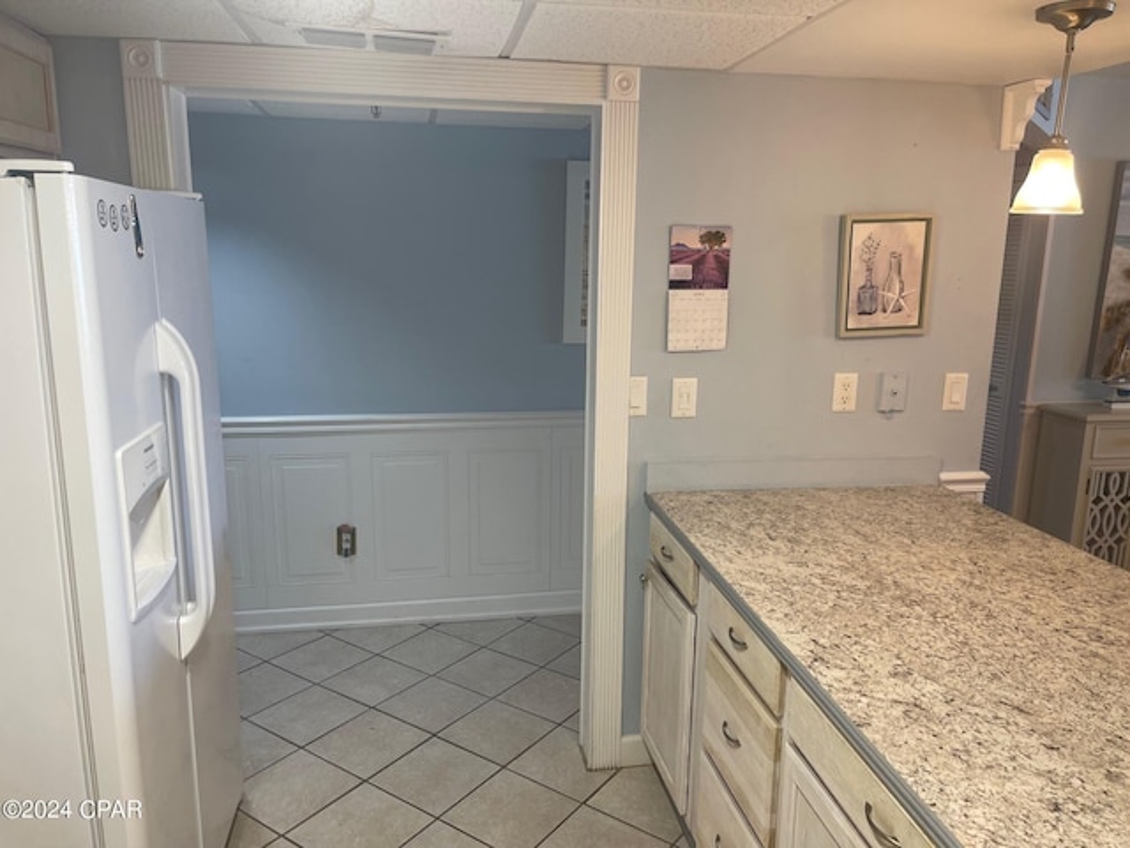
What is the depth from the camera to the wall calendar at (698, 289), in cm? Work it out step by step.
Edge pixels: (700, 225), (696, 352)
True span parallel to the image plane ≈ 38.1 cm
Span in pixels = √((700 - 696)² + (352 - 225)²) = 127 px
Focal length ≈ 810 px
Depth = focal length · true span / span in pixels = 810 · 38.1 / 127 = 243.0 cm
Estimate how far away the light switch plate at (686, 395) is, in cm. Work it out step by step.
Edge pixels: (685, 377), (683, 418)
True span parallel to the image plane ≈ 12.5 cm
Span in pixels = √((685 - 683)² + (418 - 377)²) = 41 px
Depth = focal length · true span / span in pixels = 810 · 12.5 / 41 = 247.0 cm
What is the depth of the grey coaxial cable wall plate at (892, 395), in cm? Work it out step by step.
Edge pixels: (894, 371), (890, 413)
True span parallel to the image plane ≈ 13.3 cm
Span in pixels = √((894 - 890)² + (413 - 371)²) = 42 px
Depth = focal length · true span / span in pixels = 810 · 13.3 / 42 = 256.5 cm
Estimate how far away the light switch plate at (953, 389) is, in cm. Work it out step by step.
Edge pixels: (957, 372), (953, 411)
True span parallel to the image plane ≈ 12.5 cm
Span in pixels = √((957 - 953)² + (411 - 372)²) = 39 px
Depth = focal length · true span / span in pixels = 810 · 12.5 / 39 = 259.6 cm
